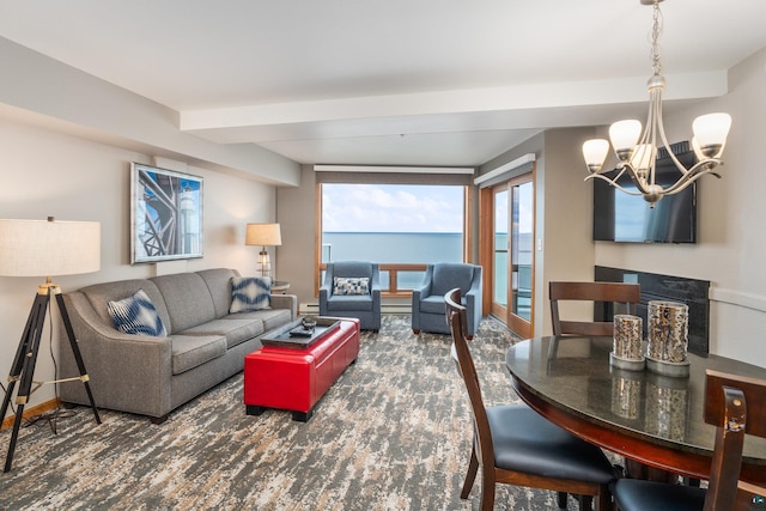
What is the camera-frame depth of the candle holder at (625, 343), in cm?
153.3
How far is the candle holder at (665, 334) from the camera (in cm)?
146.7
